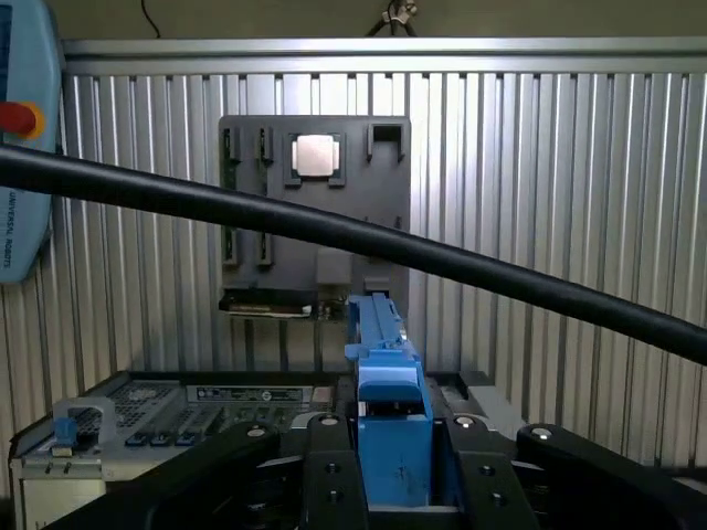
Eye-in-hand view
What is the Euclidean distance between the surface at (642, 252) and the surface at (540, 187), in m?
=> 0.139 m.
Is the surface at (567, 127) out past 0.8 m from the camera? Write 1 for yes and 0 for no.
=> 0
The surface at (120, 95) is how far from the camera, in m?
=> 0.469 m.
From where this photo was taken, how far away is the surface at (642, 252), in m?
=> 0.486 m.
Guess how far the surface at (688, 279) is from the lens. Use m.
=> 0.489 m.
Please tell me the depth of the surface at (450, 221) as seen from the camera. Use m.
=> 0.482 m.
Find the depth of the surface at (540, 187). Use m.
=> 0.477 m.
